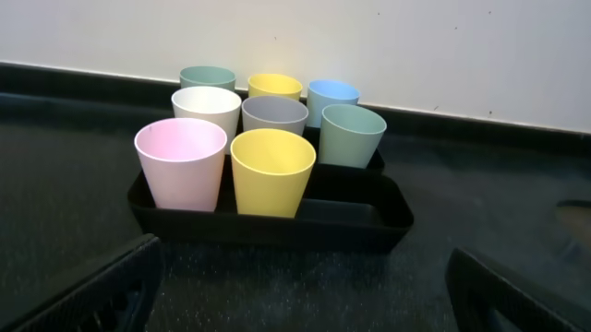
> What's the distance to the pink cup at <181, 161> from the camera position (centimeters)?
23.1
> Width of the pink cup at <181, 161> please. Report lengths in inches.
2.6
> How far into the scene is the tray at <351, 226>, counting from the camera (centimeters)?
26.7
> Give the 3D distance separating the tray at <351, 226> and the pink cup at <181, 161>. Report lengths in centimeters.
15.4
